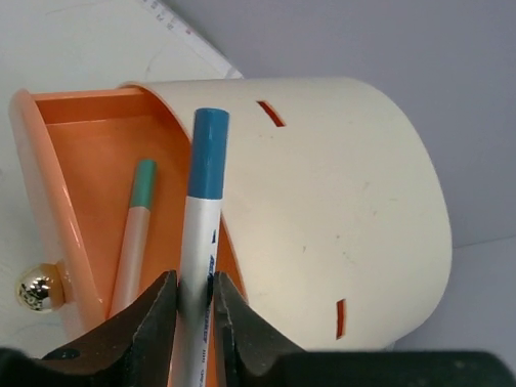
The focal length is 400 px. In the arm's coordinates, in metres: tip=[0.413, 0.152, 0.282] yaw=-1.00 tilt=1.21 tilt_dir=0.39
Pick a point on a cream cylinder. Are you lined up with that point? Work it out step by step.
Cream cylinder: pixel (335, 211)
Where the gripper would land if lowered straight down: (194, 280)
Offset right in the image ≈ 0.082 m
Offset up in the image ≈ 0.045 m
Image right, in the arm's axes = (cos(yaw), sin(yaw)) = (cos(-1.00), sin(-1.00)) = (0.540, -0.841)
Image up, in the arm's axes = (-sin(yaw), cos(yaw)) = (0.841, 0.540)
Move = offset right × image right + offset up × image up = 0.082 × (0.540, -0.841) + 0.045 × (0.841, 0.540) = (0.082, -0.045) m
New position = tip + move = (0.413, 0.152) + (0.082, -0.045) = (0.495, 0.107) m
Distance to move = √(0.082² + (-0.045)²) = 0.094 m
Lined up (within 0.02 m)? 0.094 ≥ 0.02, so no
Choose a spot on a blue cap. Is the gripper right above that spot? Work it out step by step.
Blue cap: pixel (205, 177)
Where the gripper would land if lowered straight down: (194, 280)
Offset right in the image ≈ -0.006 m (measured parallel to the ground, though from here the point appears right of the landing spot)
Offset up in the image ≈ 0.031 m
Image right, in the arm's axes = (cos(yaw), sin(yaw)) = (cos(-1.00), sin(-1.00)) = (0.540, -0.841)
Image up, in the arm's axes = (-sin(yaw), cos(yaw)) = (0.841, 0.540)
Move = offset right × image right + offset up × image up = -0.006 × (0.540, -0.841) + 0.031 × (0.841, 0.540) = (0.023, 0.022) m
New position = tip + move = (0.413, 0.152) + (0.023, 0.022) = (0.436, 0.174) m
Distance to move = √(0.023² + 0.022²) = 0.032 m
Lined up (within 0.02 m)? 0.032 ≥ 0.02, so no
